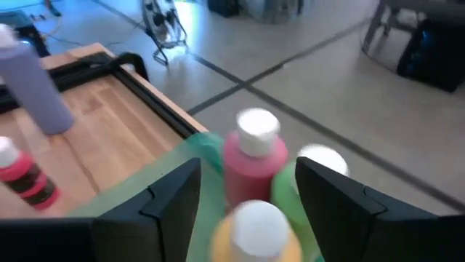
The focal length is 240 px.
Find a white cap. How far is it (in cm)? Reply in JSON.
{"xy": [257, 122], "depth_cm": 15.8}
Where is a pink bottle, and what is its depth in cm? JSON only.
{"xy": [256, 150], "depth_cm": 15.9}
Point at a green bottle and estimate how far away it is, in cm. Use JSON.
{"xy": [285, 191], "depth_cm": 15.1}
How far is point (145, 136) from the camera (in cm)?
37.8
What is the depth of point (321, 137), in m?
1.570
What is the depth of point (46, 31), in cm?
277.7
